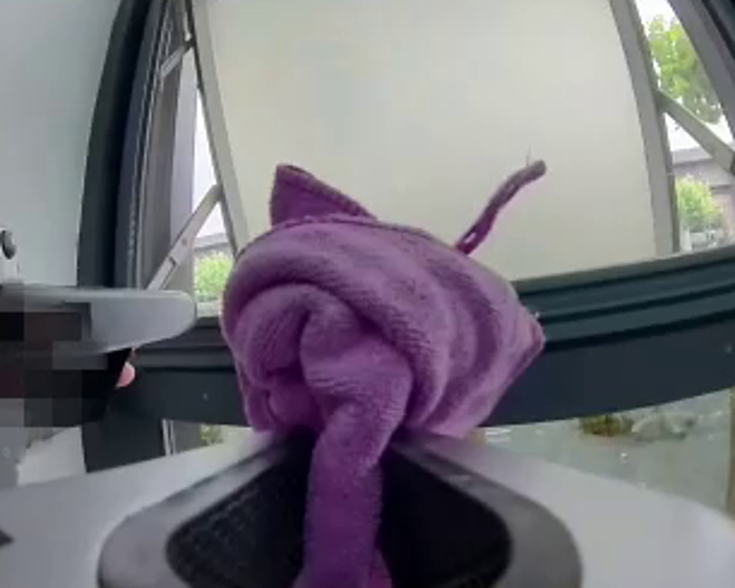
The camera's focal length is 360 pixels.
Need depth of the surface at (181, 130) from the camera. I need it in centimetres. The camera is separated from the surface at (181, 130) by 57.5 centimeters.
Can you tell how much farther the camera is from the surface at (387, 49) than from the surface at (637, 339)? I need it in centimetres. The depth of the surface at (387, 49) minus the depth of the surface at (637, 339) comes out to 25.6 centimeters.
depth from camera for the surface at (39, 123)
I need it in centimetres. The surface at (39, 123) lies at roughly 36.1 centimeters from the camera.
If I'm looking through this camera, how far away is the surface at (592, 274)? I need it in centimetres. The distance between the lens and the surface at (592, 274) is 29.0 centimeters.
